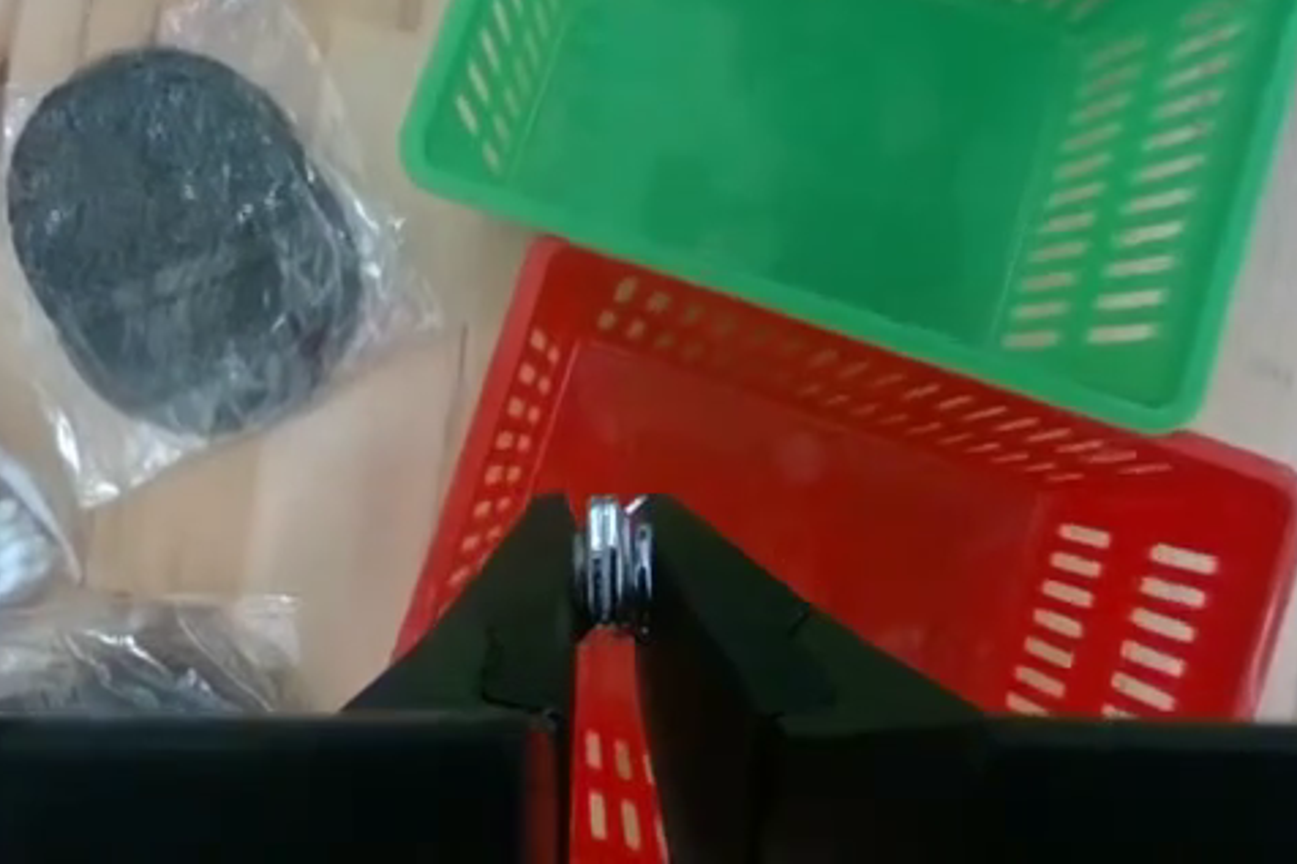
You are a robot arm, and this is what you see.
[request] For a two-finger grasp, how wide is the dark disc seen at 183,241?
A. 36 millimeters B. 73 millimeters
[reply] B.
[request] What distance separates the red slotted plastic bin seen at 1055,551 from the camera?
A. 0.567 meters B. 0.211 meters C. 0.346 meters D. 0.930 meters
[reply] B.
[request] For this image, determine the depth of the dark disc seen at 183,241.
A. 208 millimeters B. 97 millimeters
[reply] A.
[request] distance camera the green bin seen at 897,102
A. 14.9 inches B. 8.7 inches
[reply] B.
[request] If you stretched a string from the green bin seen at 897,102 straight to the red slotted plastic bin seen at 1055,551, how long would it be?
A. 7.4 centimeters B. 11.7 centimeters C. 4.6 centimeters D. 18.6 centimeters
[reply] B.
